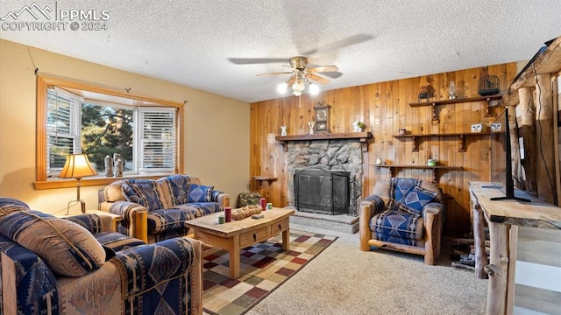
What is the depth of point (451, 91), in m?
3.736
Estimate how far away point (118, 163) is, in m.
3.727
